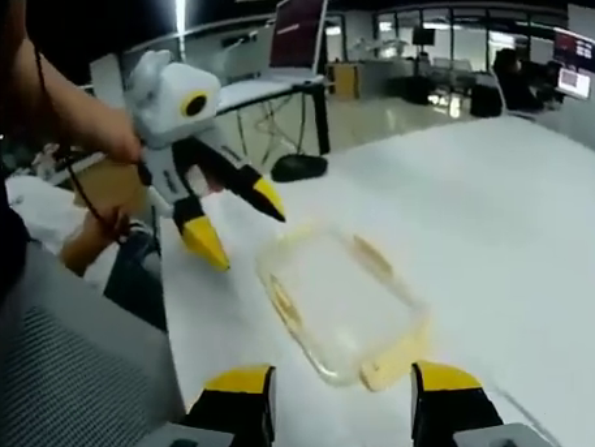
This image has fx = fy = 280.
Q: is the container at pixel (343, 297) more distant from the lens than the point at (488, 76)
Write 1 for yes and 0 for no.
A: 0
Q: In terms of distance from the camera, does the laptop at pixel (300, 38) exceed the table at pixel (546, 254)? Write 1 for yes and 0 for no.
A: 1
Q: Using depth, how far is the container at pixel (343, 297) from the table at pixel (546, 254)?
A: ~26 centimetres
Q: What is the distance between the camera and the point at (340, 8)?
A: Depth: 422 centimetres.
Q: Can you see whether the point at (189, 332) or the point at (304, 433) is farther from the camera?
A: The point at (189, 332) is further.
